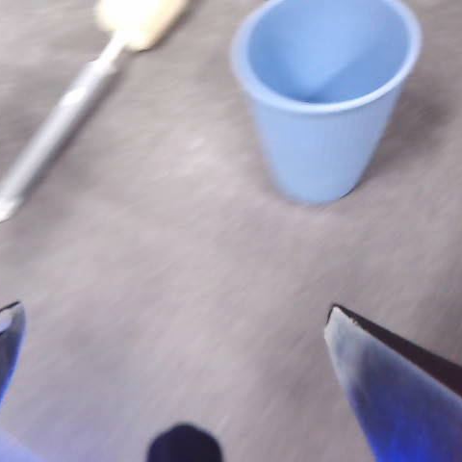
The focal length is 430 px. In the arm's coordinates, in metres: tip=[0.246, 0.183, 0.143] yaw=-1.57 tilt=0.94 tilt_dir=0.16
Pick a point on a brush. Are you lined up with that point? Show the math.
Brush: pixel (60, 119)
Spot straight below the gripper: (224, 399)
Error right in the picture ≈ -0.128 m
Error up in the picture ≈ 0.226 m
Picture right, in the arm's axes = (cos(yaw), sin(yaw)) = (cos(-1.57), sin(-1.57)) = (0.001, -1.000)
Picture up, in the arm's axes = (-sin(yaw), cos(yaw)) = (1.000, 0.001)
Move = error right · picture right + error up · picture up = -0.128 · (0.001, -1.000) + 0.226 · (1.000, 0.001) = (0.226, 0.128) m
Goal = tip + move = (0.246, 0.183) + (0.226, 0.128) = (0.472, 0.311) m
Length of the move = √(0.226² + 0.128²) = 0.260 m
Lined up (within 0.02 m)? 0.260 ≥ 0.02, so no
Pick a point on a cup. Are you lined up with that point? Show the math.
Cup: pixel (323, 91)
Spot straight below the gripper: (224, 399)
Error right in the picture ≈ 0.075 m
Error up in the picture ≈ 0.161 m
Picture right, in the arm's axes = (cos(yaw), sin(yaw)) = (cos(-1.57), sin(-1.57)) = (0.001, -1.000)
Picture up, in the arm's axes = (-sin(yaw), cos(yaw)) = (1.000, 0.001)
Move = error right · picture right + error up · picture up = 0.075 · (0.001, -1.000) + 0.161 · (1.000, 0.001) = (0.161, -0.075) m
Goal = tip + move = (0.246, 0.183) + (0.161, -0.075) = (0.407, 0.108) m
Length of the move = √(0.161² + (-0.075)²) = 0.178 m
Lined up (within 0.02 m)? 0.178 ≥ 0.02, so no
